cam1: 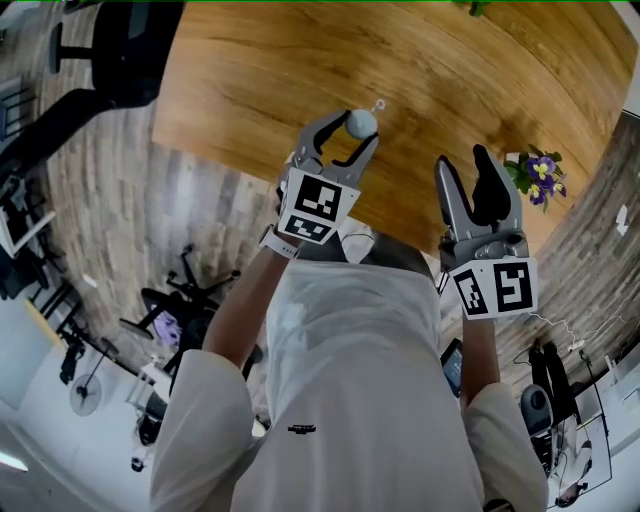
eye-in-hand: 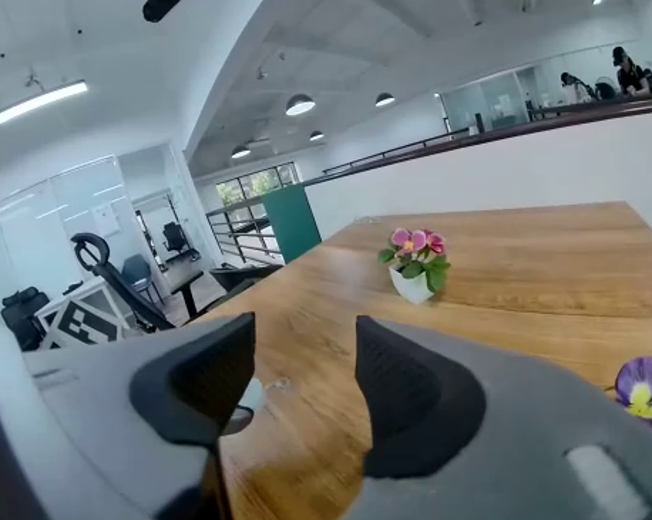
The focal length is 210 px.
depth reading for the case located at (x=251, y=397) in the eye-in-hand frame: 12.3 inches.
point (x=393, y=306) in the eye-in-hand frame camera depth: 16.4 inches.
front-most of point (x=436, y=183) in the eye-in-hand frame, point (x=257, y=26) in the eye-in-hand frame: Point (x=436, y=183) in the eye-in-hand frame.
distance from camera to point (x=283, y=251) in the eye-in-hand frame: 71.4 inches.
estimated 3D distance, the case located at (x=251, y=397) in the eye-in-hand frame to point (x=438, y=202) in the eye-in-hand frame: 31.1 inches.
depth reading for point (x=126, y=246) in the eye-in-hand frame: 95.3 inches.
